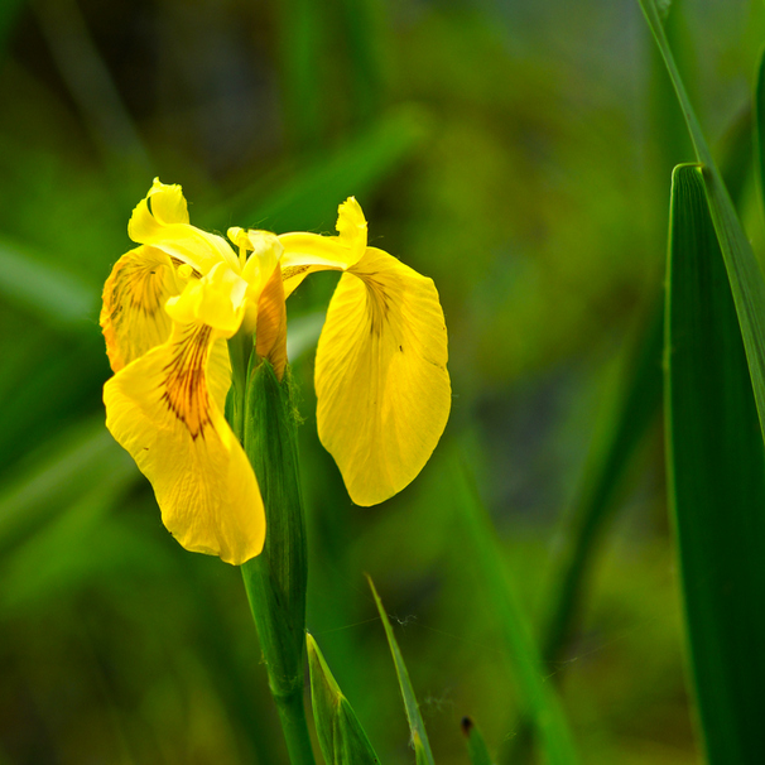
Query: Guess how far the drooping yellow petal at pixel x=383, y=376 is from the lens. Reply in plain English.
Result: That's 21 cm.
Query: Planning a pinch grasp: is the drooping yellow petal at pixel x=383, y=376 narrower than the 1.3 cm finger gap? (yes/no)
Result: no
